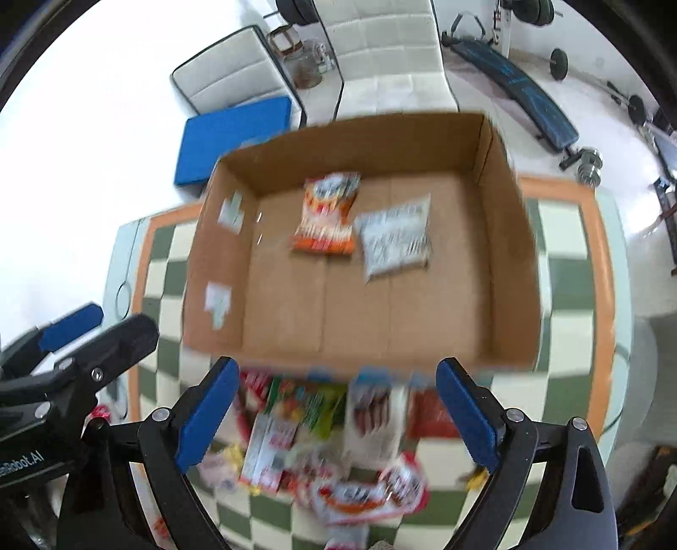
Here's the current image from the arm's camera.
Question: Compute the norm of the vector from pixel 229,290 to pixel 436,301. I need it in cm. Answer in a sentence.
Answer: The Euclidean distance from pixel 229,290 to pixel 436,301 measures 28 cm.

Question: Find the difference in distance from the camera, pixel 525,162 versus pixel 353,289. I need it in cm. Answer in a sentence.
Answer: From the camera, pixel 525,162 is more distant than pixel 353,289 by 63 cm.

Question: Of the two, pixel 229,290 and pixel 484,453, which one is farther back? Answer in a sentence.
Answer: Comparing pixel 229,290 with pixel 484,453, the object at greater depth is pixel 229,290.

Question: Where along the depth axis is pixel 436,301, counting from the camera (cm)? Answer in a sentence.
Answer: In camera coordinates, pixel 436,301 has a depth of 30 cm.

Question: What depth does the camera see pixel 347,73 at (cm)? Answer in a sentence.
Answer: In this image, the depth of pixel 347,73 is roughly 77 cm.

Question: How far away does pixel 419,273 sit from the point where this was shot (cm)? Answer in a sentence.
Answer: Relative to the camera, pixel 419,273 sits at a depth of 31 cm.

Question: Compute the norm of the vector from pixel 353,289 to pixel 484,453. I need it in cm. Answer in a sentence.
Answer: Pixel 353,289 and pixel 484,453 sit about 28 cm from each other.

